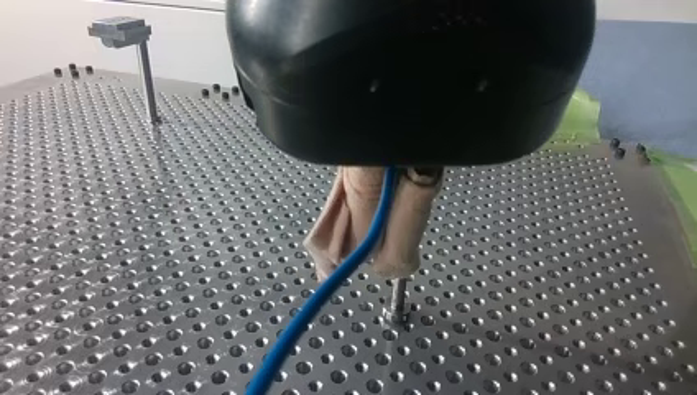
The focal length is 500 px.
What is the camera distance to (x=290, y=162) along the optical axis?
513 millimetres

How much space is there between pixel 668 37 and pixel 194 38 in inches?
38.79

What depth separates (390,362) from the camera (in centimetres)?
28.4

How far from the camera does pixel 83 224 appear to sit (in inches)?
15.42

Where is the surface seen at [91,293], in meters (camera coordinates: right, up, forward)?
(-0.170, -0.052, 0.324)

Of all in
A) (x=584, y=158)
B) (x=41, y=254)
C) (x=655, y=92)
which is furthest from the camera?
(x=655, y=92)

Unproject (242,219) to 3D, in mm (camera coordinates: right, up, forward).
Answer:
(-92, -6, 411)

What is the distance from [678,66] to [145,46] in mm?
799

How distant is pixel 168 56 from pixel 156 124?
715 millimetres

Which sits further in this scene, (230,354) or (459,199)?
(459,199)

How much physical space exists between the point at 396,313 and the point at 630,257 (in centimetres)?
20.6

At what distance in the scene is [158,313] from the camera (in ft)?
1.018

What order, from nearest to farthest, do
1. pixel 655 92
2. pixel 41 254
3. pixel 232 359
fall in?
pixel 232 359
pixel 41 254
pixel 655 92

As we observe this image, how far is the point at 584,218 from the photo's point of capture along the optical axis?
44.1cm

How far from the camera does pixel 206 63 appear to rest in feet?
3.891

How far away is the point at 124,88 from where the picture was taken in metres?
0.696

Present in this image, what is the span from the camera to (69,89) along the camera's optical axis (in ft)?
2.227

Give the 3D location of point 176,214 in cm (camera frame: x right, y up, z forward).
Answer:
(-14.6, -0.1, 41.3)

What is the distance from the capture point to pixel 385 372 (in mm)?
277

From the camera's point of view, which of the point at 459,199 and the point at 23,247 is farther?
the point at 459,199

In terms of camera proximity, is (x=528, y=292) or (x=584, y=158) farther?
(x=584, y=158)

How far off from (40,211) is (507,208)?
1.291 ft

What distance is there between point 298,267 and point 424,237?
10.7cm
